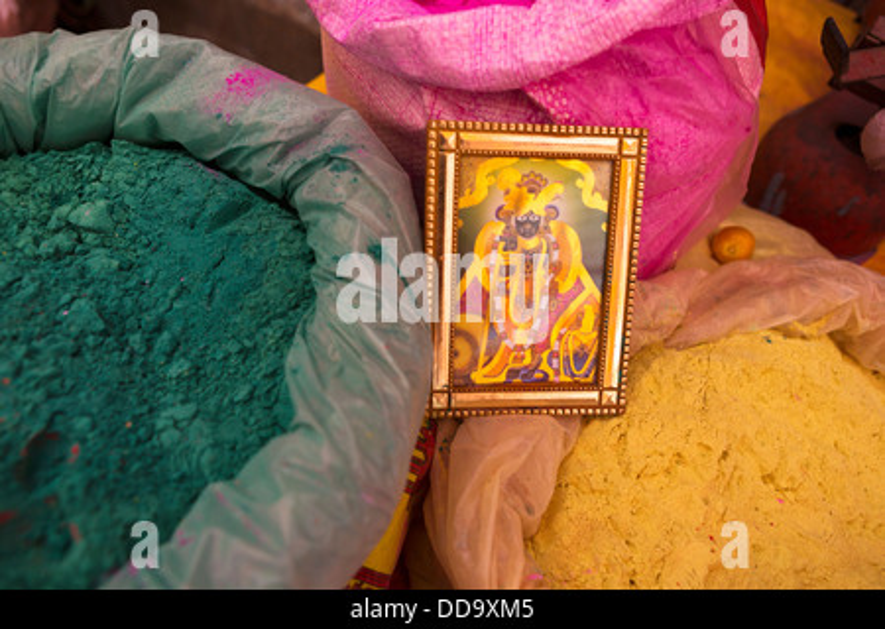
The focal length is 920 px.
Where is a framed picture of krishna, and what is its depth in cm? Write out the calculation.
Location: (531, 266)
Edge pixels: (524, 411), (539, 128)
Span in the image = sqrt((539 - 524)^2 + (411 - 128)^2) = 283 px
Real span: about 17.0 cm
Distance = focal length * real span / span in the image = 920 * 17.0 / 283 = 55.3 cm
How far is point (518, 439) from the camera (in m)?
0.538
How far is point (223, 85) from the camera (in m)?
0.538
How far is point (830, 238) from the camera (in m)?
0.754
